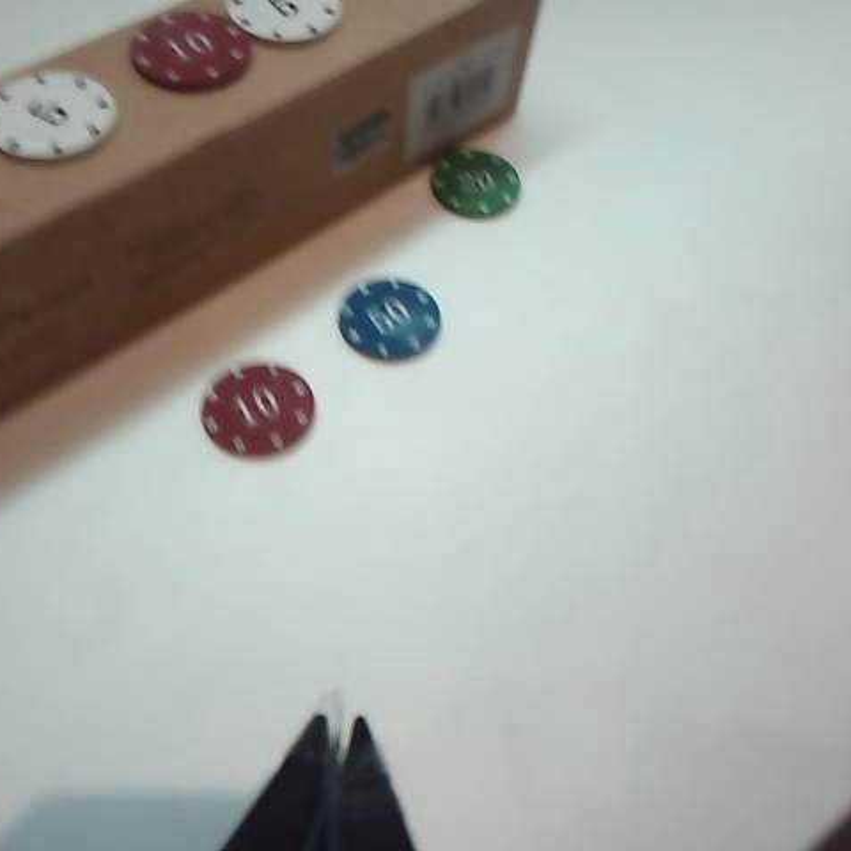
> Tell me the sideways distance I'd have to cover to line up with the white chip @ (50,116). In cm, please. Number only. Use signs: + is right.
-10.0
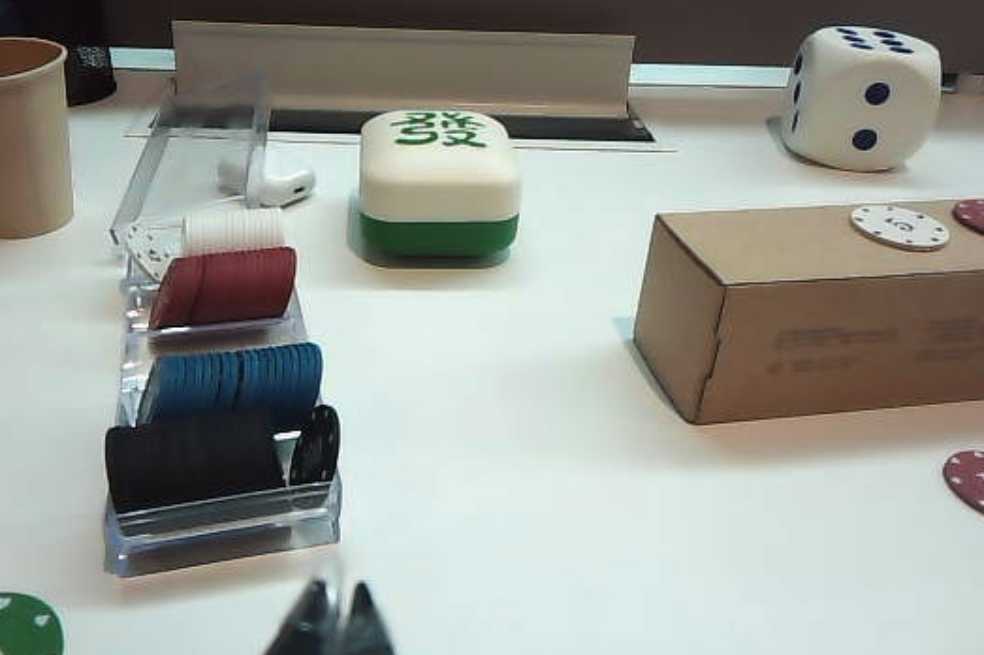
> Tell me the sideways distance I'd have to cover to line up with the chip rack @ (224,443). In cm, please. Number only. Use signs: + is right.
-5.5
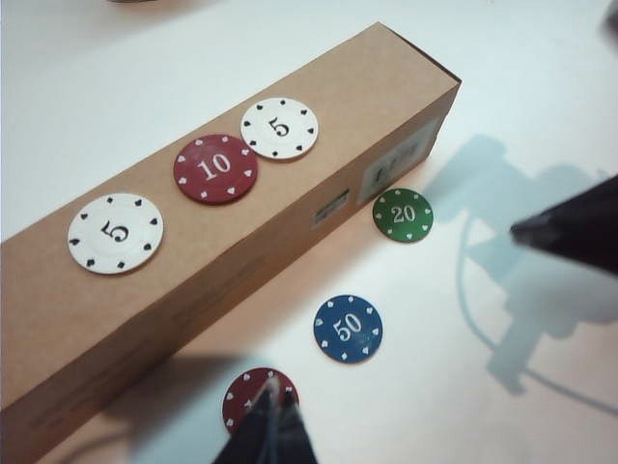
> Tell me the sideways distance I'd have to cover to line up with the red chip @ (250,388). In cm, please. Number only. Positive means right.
-2.6
